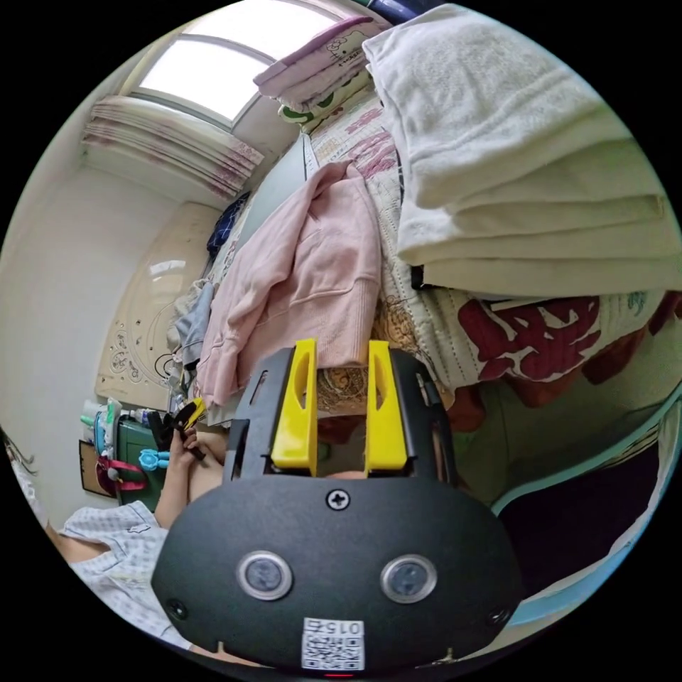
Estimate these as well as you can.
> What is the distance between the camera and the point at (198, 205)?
232.6 centimeters
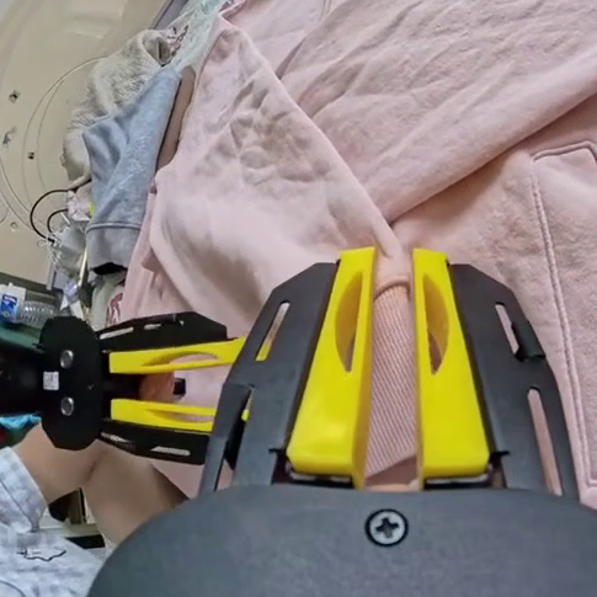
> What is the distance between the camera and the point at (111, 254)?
84.0 centimeters
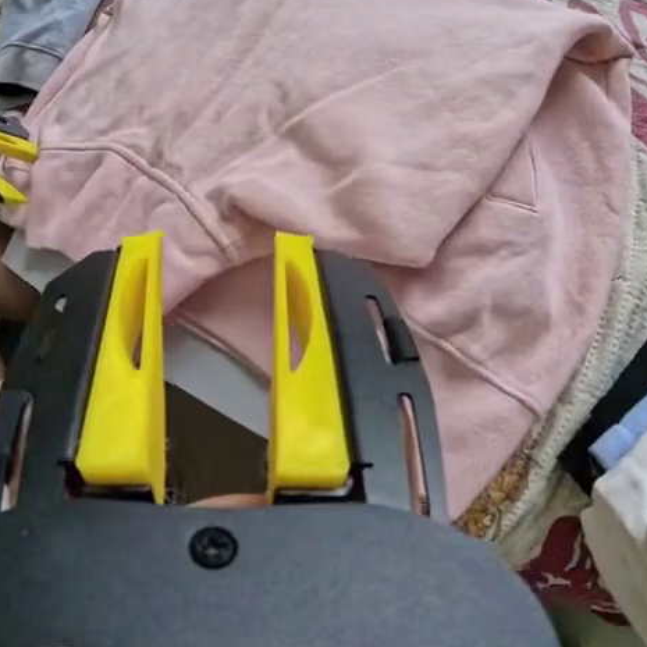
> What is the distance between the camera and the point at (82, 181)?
47.9 centimeters
